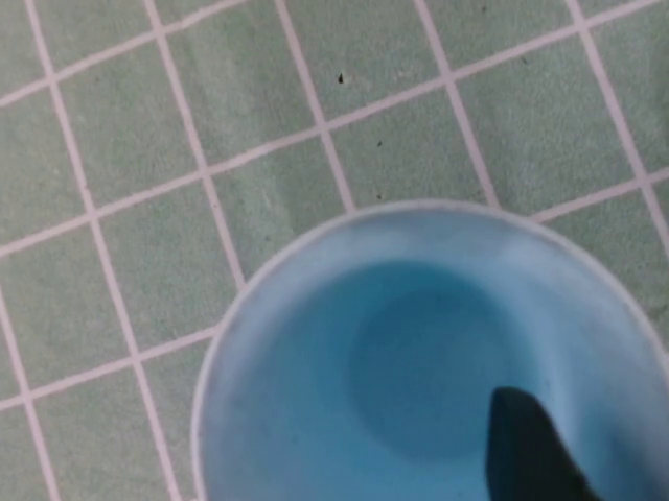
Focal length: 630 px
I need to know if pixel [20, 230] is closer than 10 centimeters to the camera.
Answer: no
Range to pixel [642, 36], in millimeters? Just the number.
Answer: 193
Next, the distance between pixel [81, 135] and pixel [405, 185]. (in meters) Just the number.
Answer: 0.113
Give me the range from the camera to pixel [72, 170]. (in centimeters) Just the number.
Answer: 21.9
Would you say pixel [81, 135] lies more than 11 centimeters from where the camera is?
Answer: yes
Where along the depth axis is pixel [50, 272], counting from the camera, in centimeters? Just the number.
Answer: 22.0
